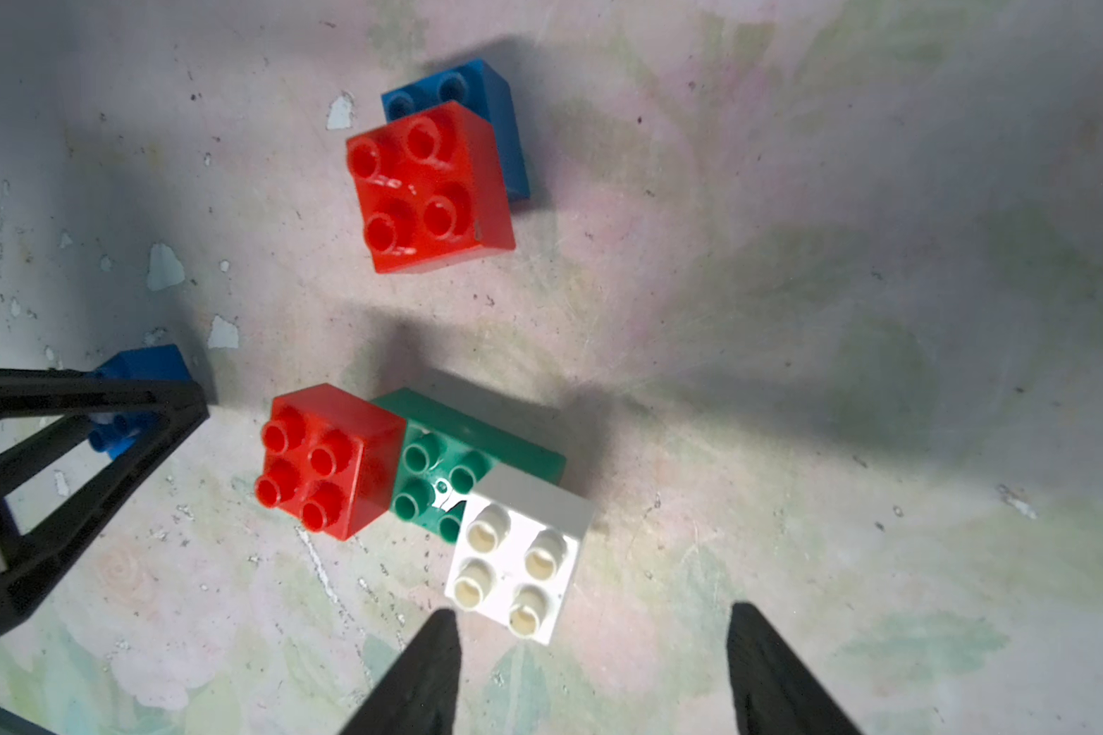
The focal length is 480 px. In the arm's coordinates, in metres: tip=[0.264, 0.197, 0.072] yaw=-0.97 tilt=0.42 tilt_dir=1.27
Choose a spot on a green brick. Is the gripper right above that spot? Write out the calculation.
Green brick: at (457, 456)
Going straight down, the gripper lands at: (632, 489)
Gap right in the picture: about -0.050 m
Gap up in the picture: about 0.011 m
Picture right, in the arm's axes = (cos(yaw), sin(yaw)) = (cos(-0.97), sin(-0.97)) = (0.565, -0.825)
Picture up, in the arm's axes = (-sin(yaw), cos(yaw)) = (0.825, 0.565)
Move = gap right * picture right + gap up * picture up = -0.050 * (0.565, -0.825) + 0.011 * (0.825, 0.565) = (-0.019, 0.047) m
New position = tip + move = (0.264, 0.197) + (-0.019, 0.047) = (0.245, 0.244) m
Distance to move = sqrt((-0.019)^2 + 0.047^2) = 0.051 m
Lined up (within 0.02 m)? 0.051 >= 0.02, so no
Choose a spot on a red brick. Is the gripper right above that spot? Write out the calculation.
Red brick: at (330, 456)
Going straight down, the gripper lands at: (632, 489)
Gap right in the picture: about -0.079 m
Gap up in the picture: about 0.016 m
Picture right, in the arm's axes = (cos(yaw), sin(yaw)) = (cos(-0.97), sin(-0.97)) = (0.565, -0.825)
Picture up, in the arm's axes = (-sin(yaw), cos(yaw)) = (0.825, 0.565)
Move = gap right * picture right + gap up * picture up = -0.079 * (0.565, -0.825) + 0.016 * (0.825, 0.565) = (-0.031, 0.074) m
New position = tip + move = (0.264, 0.197) + (-0.031, 0.074) = (0.233, 0.271) m
Distance to move = sqrt((-0.031)^2 + 0.074^2) = 0.080 m
Lined up (within 0.02 m)? 0.080 >= 0.02, so no
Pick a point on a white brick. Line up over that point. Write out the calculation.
White brick: at (517, 559)
Going straight down, the gripper lands at: (632, 489)
Gap right in the picture: about -0.023 m
Gap up in the picture: about -0.006 m
Picture right, in the arm's axes = (cos(yaw), sin(yaw)) = (cos(-0.97), sin(-0.97)) = (0.565, -0.825)
Picture up, in the arm's axes = (-sin(yaw), cos(yaw)) = (0.825, 0.565)
Move = gap right * picture right + gap up * picture up = -0.023 * (0.565, -0.825) + (-0.006) * (0.825, 0.565) = (-0.018, 0.016) m
New position = tip + move = (0.264, 0.197) + (-0.018, 0.016) = (0.246, 0.213) m
Distance to move = sqrt((-0.018)^2 + 0.016^2) = 0.024 m
Lined up before the move (within 0.02 m)? 0.024 >= 0.02, so no
